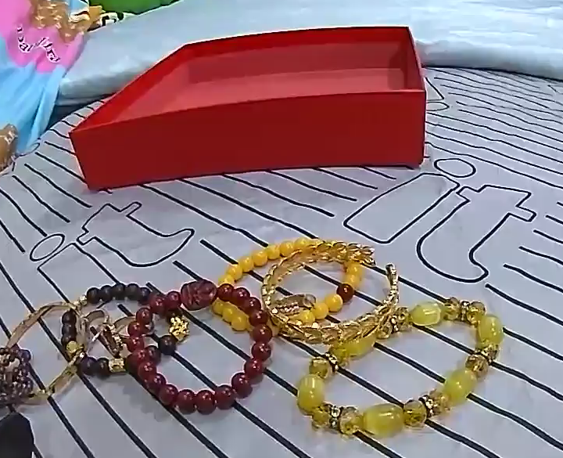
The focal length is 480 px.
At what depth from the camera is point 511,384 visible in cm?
15.5

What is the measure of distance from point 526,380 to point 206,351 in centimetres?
12.9

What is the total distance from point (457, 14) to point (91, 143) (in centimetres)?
51.8

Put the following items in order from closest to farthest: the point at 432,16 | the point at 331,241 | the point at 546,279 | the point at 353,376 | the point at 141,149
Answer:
the point at 353,376, the point at 546,279, the point at 331,241, the point at 141,149, the point at 432,16

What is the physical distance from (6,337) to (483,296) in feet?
0.79

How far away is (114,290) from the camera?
23.5 centimetres

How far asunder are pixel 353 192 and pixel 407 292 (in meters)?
0.09

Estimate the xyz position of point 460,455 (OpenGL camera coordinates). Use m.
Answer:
(0.057, -0.072, -0.136)

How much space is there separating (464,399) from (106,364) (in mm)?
146

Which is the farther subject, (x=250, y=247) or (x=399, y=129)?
(x=399, y=129)

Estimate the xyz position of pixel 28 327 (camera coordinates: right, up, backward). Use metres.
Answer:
(-0.136, -0.043, -0.230)

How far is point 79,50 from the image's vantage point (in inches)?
26.19

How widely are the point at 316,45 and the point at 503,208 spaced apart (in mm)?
312

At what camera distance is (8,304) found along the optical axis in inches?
9.85

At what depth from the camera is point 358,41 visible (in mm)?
477

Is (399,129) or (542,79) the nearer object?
(399,129)

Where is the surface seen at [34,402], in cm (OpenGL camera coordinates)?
(-11.4, -6.9, -18.7)

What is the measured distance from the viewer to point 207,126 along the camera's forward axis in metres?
0.30

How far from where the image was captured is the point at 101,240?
283 millimetres

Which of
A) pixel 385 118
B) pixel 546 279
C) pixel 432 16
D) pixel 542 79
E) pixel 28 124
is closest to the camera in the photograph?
pixel 546 279

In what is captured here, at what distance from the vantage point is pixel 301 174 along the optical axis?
30.5cm

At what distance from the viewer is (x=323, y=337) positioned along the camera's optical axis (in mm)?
176
